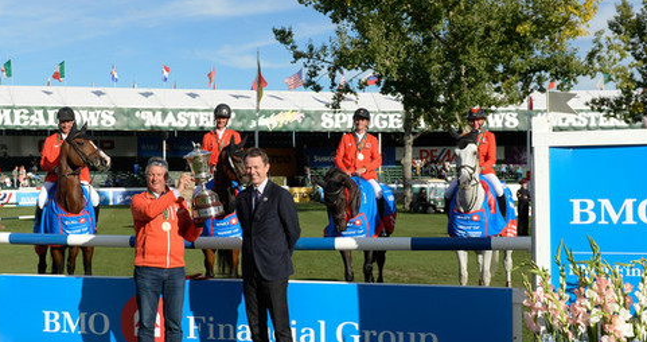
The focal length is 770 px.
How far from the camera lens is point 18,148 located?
39913 mm

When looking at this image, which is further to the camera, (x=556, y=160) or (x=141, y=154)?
(x=141, y=154)

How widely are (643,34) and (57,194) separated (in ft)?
74.0

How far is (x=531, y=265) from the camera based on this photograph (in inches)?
181

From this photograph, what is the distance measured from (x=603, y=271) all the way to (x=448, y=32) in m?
22.5

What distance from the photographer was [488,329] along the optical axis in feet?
17.4

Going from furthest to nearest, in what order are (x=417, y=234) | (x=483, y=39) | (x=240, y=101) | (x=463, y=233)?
(x=240, y=101), (x=483, y=39), (x=417, y=234), (x=463, y=233)

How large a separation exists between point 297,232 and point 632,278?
2106mm

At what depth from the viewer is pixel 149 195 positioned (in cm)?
542

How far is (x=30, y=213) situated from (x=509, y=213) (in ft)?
66.5

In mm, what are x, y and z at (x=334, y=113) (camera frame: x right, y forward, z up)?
(513, 39036, 2866)

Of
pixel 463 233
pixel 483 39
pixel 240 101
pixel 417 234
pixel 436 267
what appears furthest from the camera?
pixel 240 101

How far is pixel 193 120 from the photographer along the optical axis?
37898 mm

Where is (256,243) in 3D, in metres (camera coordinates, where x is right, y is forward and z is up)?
(-0.46, 5.21, -0.49)

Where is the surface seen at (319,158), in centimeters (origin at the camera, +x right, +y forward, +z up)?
(-26, 4418, 72)

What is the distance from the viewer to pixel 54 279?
6.10 m

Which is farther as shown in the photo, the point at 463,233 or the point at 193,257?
the point at 193,257

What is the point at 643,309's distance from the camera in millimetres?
4160

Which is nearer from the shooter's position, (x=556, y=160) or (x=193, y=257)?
(x=556, y=160)

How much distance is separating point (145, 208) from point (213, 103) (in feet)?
121

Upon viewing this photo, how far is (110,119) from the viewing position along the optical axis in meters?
36.5

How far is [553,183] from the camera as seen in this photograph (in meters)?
4.68

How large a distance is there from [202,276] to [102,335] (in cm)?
91
